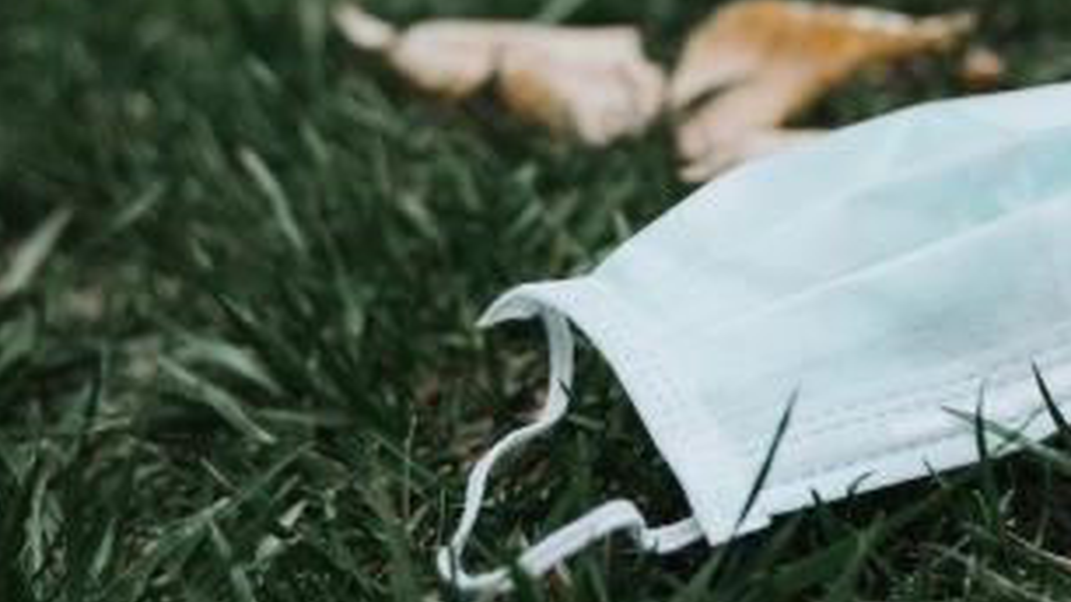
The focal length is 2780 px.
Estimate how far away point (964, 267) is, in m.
0.567
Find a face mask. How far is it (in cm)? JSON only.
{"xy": [978, 292], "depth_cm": 56.6}
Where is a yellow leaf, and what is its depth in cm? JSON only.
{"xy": [523, 68], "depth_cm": 69.9}
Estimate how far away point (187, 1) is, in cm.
81.5
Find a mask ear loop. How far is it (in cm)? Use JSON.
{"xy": [568, 533], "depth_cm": 51.7}
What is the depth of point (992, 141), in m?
0.585
